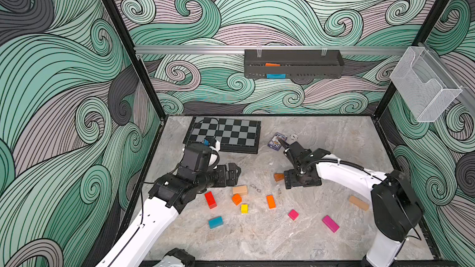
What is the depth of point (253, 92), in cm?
116.9
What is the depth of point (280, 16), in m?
0.88
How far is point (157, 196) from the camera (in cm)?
48.5
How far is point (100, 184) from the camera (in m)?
0.80
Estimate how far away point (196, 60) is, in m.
1.03
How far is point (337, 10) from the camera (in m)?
0.87
